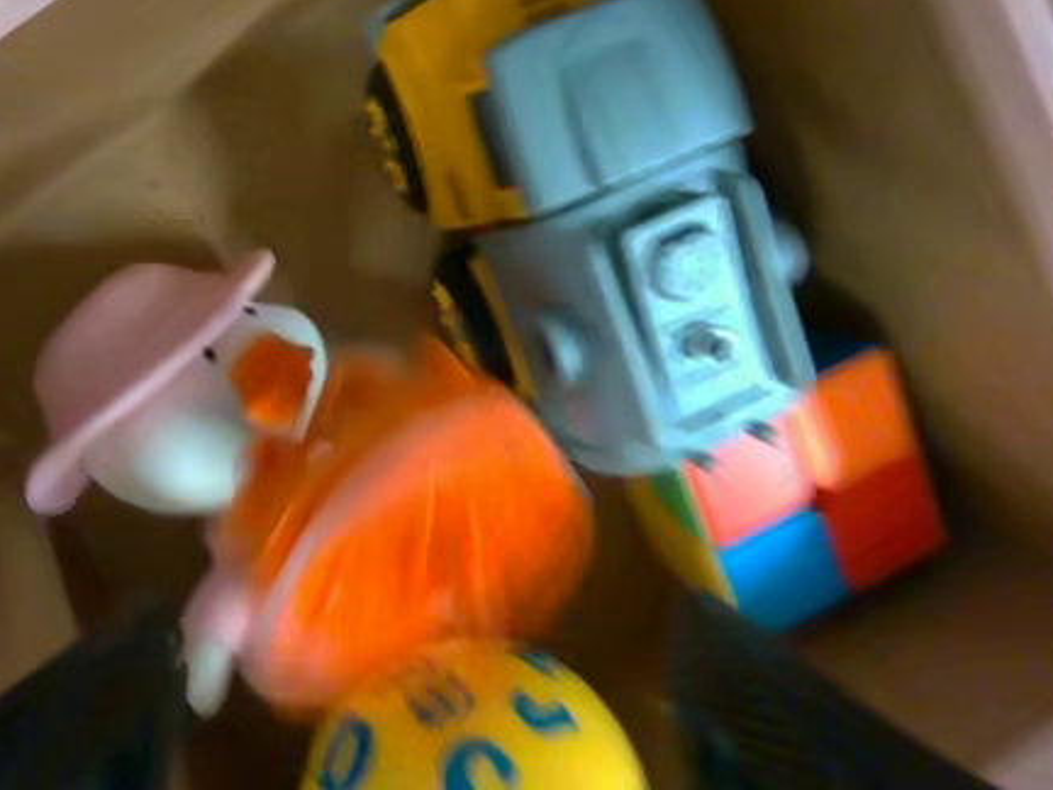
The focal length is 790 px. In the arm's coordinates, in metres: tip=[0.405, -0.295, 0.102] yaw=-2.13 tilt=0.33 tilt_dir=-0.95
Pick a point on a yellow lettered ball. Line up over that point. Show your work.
Yellow lettered ball: at (483, 720)
Where the gripper would land: (389, 501)
Error right in the picture ≈ 0.016 m
Error up in the picture ≈ -0.035 m
Picture right, in the arm's axes = (cos(yaw), sin(yaw)) = (cos(-2.13), sin(-2.13)) = (-0.531, -0.848)
Picture up, in the arm's axes = (-sin(yaw), cos(yaw)) = (0.848, -0.531)
Move = error right · picture right + error up · picture up = 0.016 · (-0.531, -0.848) + (-0.035) · (0.848, -0.531) = (-0.038, 0.005) m
Goal = tip + move = (0.405, -0.295) + (-0.038, 0.005) = (0.367, -0.290) m
Length of the move = √((-0.038)² + 0.005²) = 0.038 m
Lined up already (within 0.02 m)? 0.038 ≥ 0.02, so no
